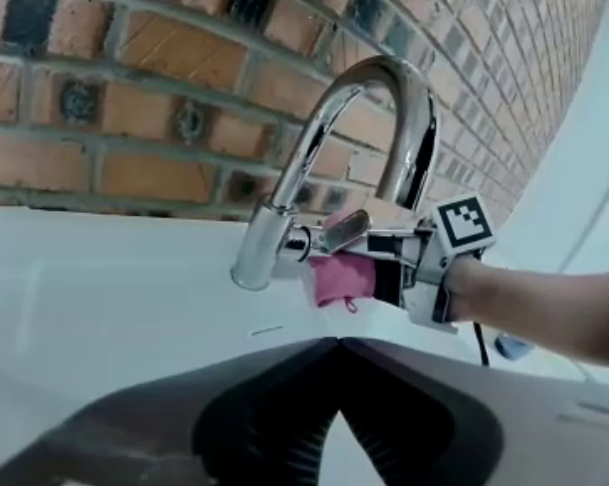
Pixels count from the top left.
<question>Camera distance of the cloth?</question>
<answer>31.3cm</answer>
<question>Which is closer to the camera if you compare the surface at (135, 337) and the surface at (207, 330)?</question>
<answer>The surface at (135, 337)</answer>
